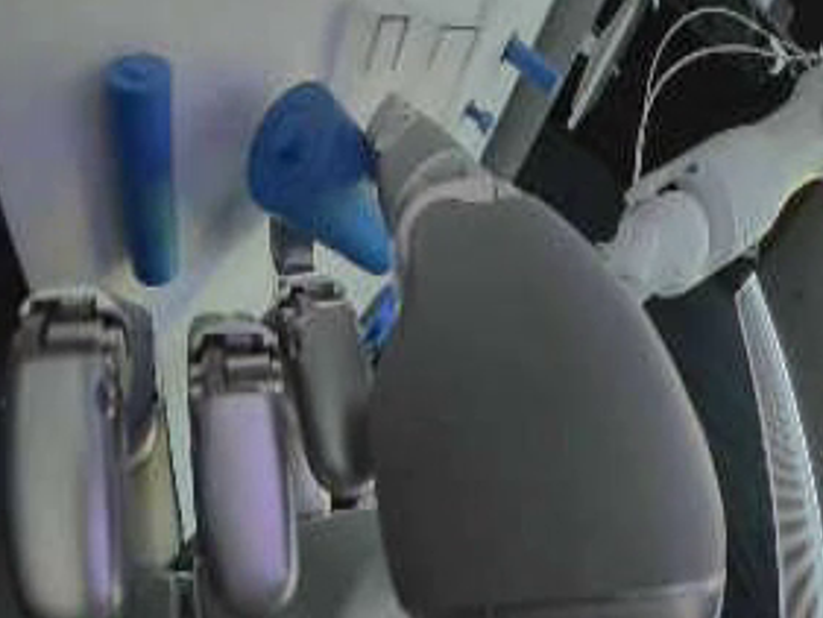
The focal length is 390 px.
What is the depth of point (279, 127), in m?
0.12
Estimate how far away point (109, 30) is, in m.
0.07
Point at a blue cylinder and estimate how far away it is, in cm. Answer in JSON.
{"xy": [142, 162], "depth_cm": 7.4}
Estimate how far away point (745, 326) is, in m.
2.14
